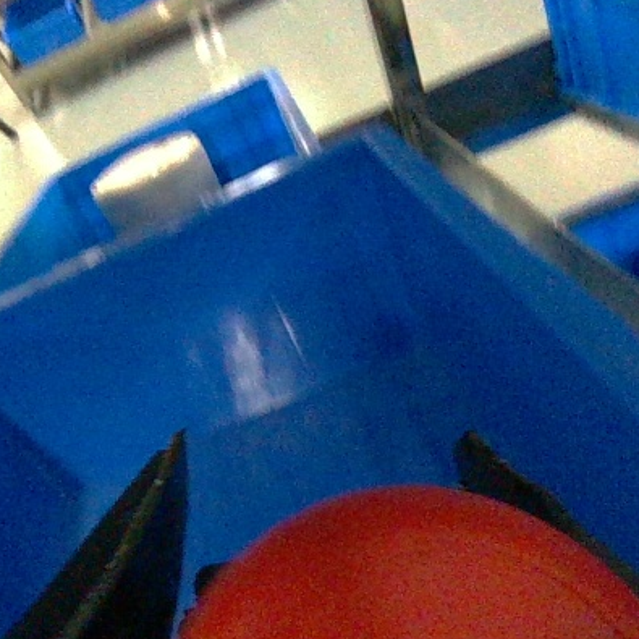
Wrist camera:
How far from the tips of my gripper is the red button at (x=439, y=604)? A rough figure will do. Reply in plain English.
The straight-line distance between the gripper tips and the red button at (x=439, y=604) is 4 centimetres.
